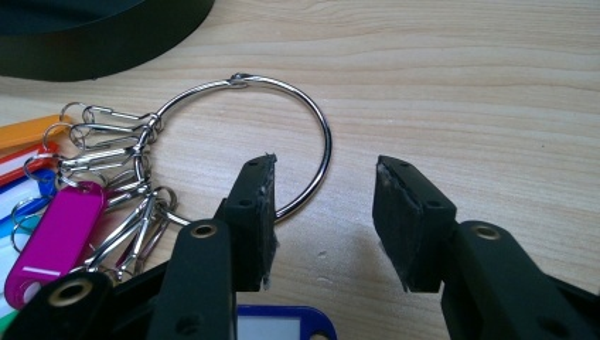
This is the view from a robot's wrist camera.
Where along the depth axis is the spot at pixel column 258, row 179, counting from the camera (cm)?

8.5

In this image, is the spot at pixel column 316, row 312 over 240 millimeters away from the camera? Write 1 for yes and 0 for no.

0

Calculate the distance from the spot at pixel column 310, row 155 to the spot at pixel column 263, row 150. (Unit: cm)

2.2

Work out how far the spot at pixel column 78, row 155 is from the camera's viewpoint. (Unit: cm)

14.6

